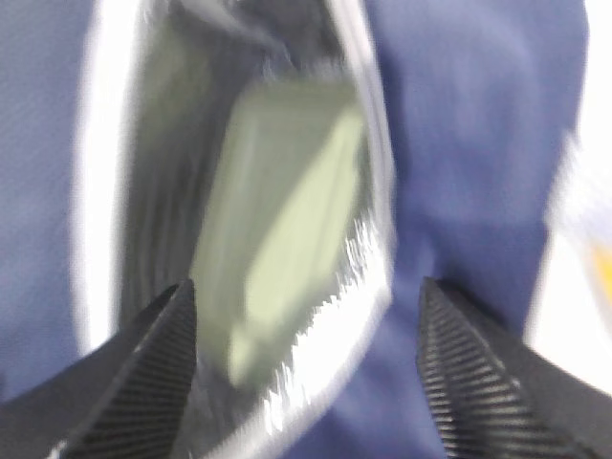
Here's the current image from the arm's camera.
| nearer the camera, point 438,323 or point 69,413 | Point 69,413. |
| distance from camera to point 59,384 | 7 cm. |
| point 100,358 distance to camera | 8 cm. |
| point 438,323 distance from point 95,415 | 7 cm. |
